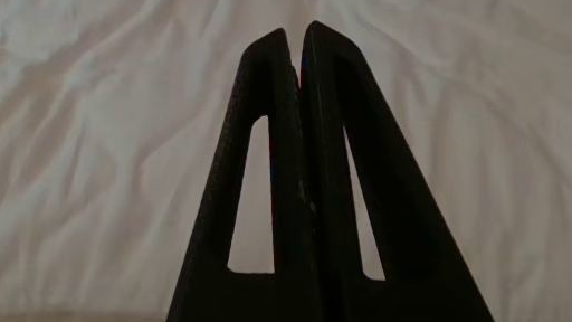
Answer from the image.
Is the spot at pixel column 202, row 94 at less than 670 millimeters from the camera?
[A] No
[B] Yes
B
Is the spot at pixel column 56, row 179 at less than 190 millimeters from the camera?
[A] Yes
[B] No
B
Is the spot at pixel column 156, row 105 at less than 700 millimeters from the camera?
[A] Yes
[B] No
A
